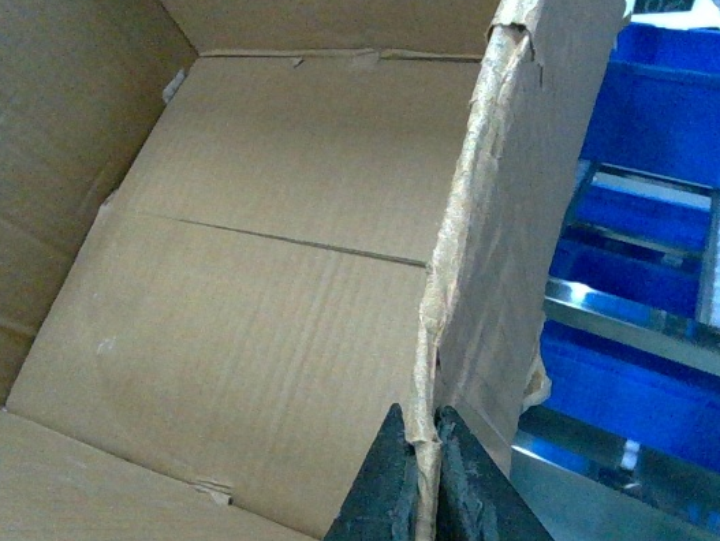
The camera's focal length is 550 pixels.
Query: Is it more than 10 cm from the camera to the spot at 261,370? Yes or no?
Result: Yes.
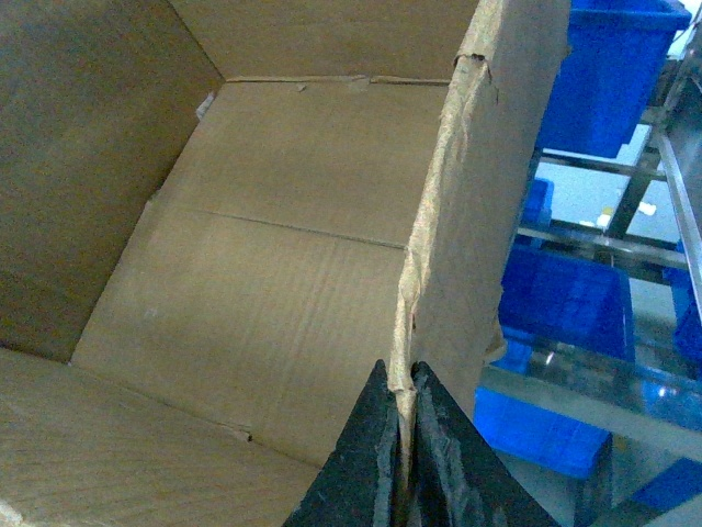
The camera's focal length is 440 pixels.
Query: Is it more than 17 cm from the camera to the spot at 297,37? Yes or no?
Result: Yes.
